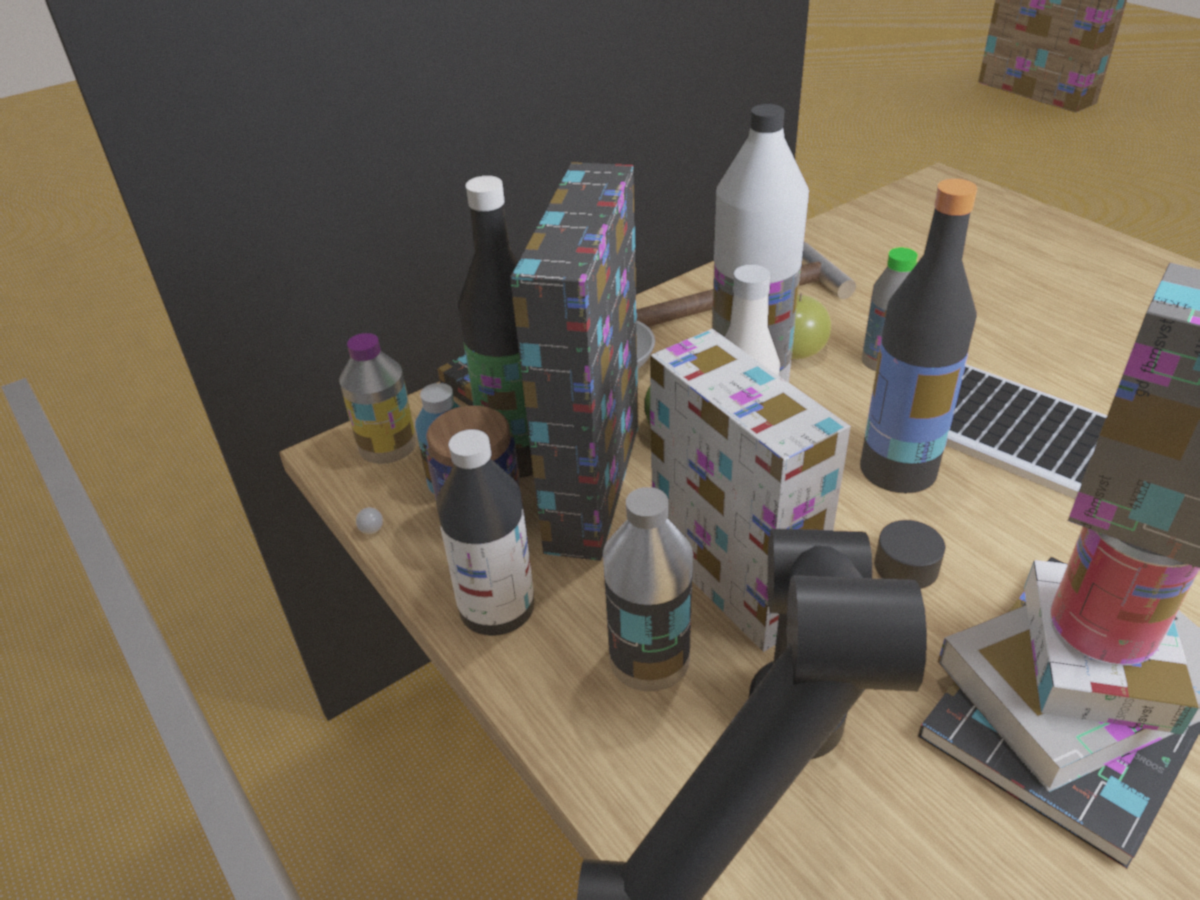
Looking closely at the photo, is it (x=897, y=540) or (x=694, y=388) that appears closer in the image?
(x=694, y=388)

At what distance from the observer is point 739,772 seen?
498 mm

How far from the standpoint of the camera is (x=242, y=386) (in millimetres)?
1313

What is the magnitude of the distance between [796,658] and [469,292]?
1.658 feet

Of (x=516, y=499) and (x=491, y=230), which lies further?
(x=491, y=230)

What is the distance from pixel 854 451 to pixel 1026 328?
32.4cm

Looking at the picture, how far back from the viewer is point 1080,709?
0.683 metres

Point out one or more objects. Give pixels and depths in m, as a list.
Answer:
- cylinder [910, 552]: 0.839 m

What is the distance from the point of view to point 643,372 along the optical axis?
43.83 inches

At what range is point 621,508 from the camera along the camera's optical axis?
3.095ft

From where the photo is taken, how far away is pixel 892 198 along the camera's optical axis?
1416 mm

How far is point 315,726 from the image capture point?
1759 mm

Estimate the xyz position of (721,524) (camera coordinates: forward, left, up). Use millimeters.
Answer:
(779, -98, -60)

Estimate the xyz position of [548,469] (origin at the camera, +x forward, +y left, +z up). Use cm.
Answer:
(82.8, 4.4, -1.7)

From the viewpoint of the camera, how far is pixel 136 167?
1.091 m

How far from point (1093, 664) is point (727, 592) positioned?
0.910ft

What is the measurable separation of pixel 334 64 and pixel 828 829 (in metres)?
1.003
